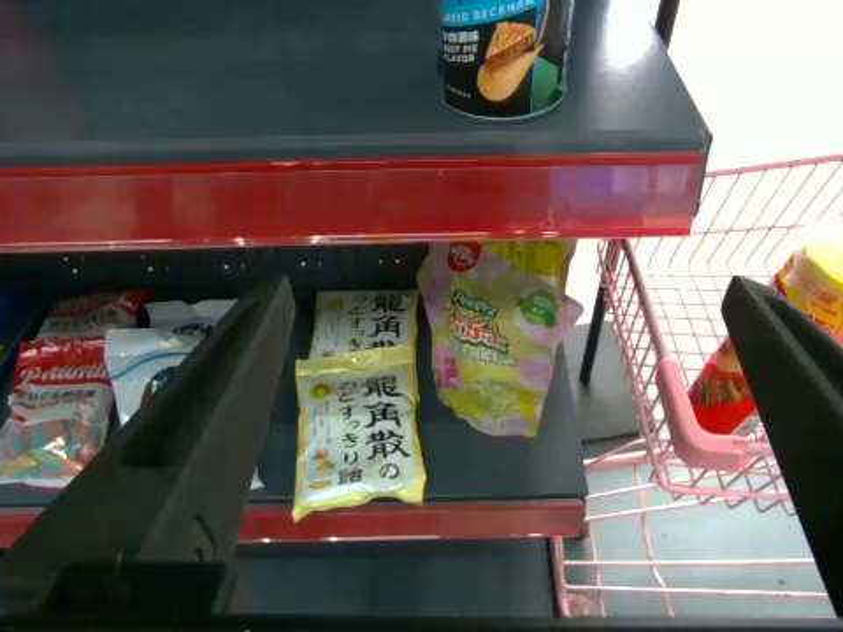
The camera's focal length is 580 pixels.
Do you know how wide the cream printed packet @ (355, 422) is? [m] Something like 0.123 meters.
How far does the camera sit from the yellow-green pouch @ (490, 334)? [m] The camera is 0.540 meters from the yellow-green pouch @ (490, 334).
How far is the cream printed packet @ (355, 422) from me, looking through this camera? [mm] The depth is 607 millimeters.
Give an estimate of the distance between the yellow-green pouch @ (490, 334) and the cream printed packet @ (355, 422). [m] Close to 0.181 meters.
